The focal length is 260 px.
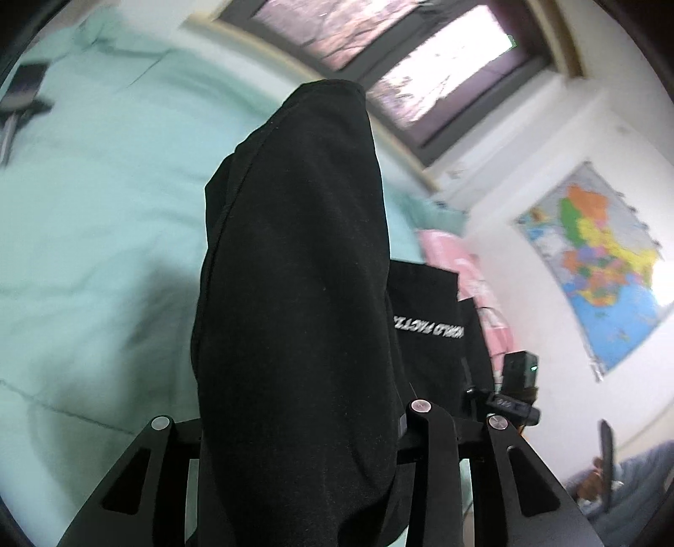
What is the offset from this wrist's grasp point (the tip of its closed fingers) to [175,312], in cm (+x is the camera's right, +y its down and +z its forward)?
(-13.2, -1.4, 6.2)

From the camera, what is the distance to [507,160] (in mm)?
986

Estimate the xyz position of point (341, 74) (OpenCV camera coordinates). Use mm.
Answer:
(41, -819, 743)

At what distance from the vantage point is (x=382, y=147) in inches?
36.58

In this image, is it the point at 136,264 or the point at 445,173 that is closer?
the point at 136,264

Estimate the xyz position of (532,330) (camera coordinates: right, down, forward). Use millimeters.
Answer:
(931, 202, 910)

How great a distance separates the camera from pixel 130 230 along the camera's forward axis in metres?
0.203

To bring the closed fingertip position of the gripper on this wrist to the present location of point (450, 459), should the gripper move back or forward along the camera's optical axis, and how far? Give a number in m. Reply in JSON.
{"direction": "back", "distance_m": 0.080}

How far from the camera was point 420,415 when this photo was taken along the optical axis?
0.238 feet

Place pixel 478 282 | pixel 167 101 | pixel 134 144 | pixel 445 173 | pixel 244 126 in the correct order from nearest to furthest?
pixel 134 144
pixel 167 101
pixel 244 126
pixel 478 282
pixel 445 173

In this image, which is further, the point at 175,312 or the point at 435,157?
the point at 435,157

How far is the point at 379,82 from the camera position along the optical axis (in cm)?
80.8

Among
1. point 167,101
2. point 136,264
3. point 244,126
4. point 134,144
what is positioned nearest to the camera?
point 136,264

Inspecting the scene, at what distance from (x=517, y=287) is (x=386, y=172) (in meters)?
0.830

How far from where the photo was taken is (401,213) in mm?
1064

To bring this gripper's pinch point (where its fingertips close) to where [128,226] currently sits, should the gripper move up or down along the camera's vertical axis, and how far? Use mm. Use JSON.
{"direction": "up", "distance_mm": 98}

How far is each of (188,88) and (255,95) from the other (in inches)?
9.26

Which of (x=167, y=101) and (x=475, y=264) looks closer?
(x=167, y=101)

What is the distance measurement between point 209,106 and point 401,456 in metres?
0.688

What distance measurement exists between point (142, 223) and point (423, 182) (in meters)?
1.199

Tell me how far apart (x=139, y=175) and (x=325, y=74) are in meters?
0.843

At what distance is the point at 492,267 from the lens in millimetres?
1125

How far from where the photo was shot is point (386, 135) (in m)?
0.884

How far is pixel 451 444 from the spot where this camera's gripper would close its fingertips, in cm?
8.2

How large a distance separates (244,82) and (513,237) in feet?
4.450

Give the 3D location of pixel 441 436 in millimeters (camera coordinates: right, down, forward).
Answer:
(32, 43, 61)

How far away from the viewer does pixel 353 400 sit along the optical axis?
57 mm
